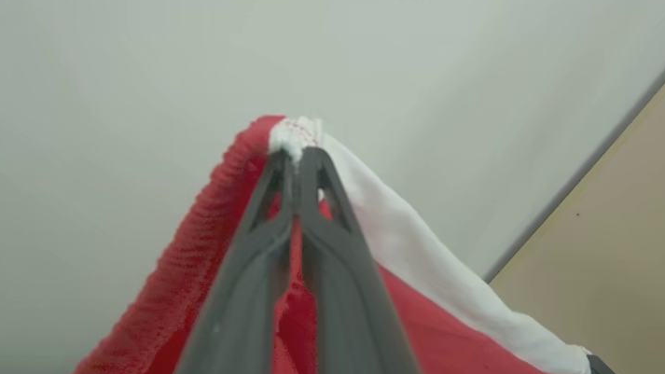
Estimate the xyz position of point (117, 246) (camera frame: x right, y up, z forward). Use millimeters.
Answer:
(-254, -71, 518)

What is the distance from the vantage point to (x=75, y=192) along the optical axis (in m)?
0.438

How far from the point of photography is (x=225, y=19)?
1.388 ft

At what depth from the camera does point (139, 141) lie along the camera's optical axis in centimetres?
45.1

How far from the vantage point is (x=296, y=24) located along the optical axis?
468 mm

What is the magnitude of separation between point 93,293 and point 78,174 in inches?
7.15

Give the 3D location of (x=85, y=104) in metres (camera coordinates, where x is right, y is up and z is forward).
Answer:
(-0.228, 0.076, 0.391)

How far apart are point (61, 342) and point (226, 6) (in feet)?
1.517

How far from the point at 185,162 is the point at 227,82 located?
0.107 metres

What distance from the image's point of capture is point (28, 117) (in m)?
0.365

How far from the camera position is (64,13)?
33.4cm

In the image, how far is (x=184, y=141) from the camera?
1.595ft

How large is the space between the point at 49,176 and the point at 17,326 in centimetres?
20.8

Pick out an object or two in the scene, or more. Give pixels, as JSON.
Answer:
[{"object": "red garment", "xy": [437, 354]}]

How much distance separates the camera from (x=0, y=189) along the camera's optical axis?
0.387 m
